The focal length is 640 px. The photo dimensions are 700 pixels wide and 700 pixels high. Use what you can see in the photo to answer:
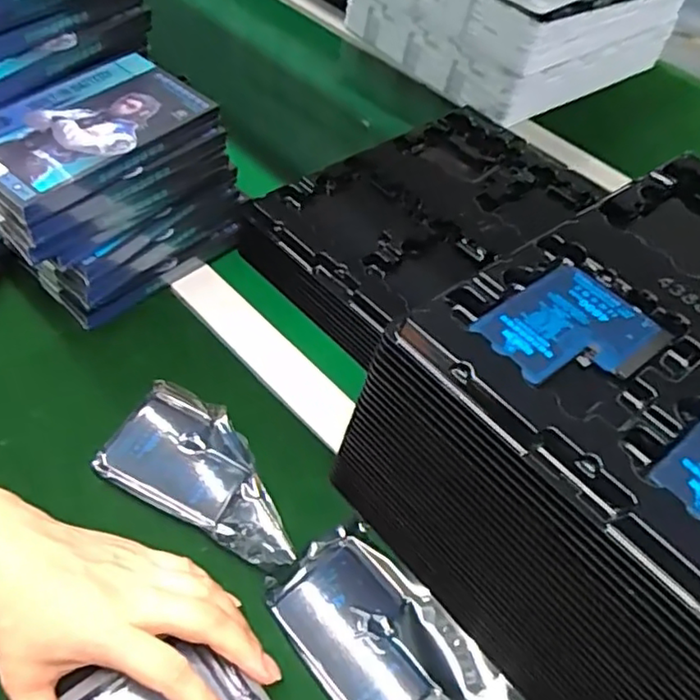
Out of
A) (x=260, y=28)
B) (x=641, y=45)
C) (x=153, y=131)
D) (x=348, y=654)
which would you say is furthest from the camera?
(x=260, y=28)

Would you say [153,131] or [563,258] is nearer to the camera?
[563,258]

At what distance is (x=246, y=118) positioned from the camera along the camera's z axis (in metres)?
1.05

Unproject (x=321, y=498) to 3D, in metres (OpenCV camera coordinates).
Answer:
(-0.020, 0.098, 0.417)

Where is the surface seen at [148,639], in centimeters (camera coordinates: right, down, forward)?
(-10.2, 14.6, 30.8)

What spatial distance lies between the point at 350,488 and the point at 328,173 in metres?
0.29

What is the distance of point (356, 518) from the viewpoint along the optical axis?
1.359 ft

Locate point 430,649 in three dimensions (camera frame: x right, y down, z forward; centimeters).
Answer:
(4.6, 17.4, 37.2)

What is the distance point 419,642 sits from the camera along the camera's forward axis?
0.38 meters

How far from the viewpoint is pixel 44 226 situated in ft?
1.27

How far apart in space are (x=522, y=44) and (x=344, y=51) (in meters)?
0.28

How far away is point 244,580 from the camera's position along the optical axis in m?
0.37

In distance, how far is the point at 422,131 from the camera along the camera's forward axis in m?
0.63

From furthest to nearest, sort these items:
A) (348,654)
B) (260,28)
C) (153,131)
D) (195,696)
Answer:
1. (260,28)
2. (153,131)
3. (348,654)
4. (195,696)

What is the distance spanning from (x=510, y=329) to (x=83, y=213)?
0.28 m

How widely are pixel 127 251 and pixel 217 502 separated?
0.20m

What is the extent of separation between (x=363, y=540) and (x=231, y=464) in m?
0.10

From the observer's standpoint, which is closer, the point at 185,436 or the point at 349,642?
the point at 349,642

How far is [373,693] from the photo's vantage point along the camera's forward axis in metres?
0.35

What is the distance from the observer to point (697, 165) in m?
0.46

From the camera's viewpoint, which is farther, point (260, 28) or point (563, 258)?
point (260, 28)

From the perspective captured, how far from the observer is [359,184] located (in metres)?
0.58

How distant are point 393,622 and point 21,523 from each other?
219 mm
